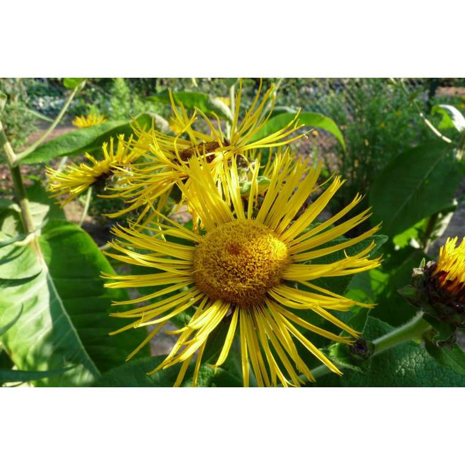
### Camera distance of the green stem near column 388, row 340?
1. 43.1 cm
2. 20.6 cm
3. 9.9 cm
2.

### Is the flower center disc near column 239, row 262 out past 30 cm from the camera?
1. No
2. Yes
1.

### How far off is the wilted flower near column 194, row 145 from whoever took this picture?
1. 107.2 cm
2. 234.4 cm
3. 49.0 cm
4. 22.4 cm
4.

### Which one is deeper in the image, the hairy stem near column 51, row 126 or the yellow flower near column 244, row 271?
1. the yellow flower
2. the hairy stem
2.

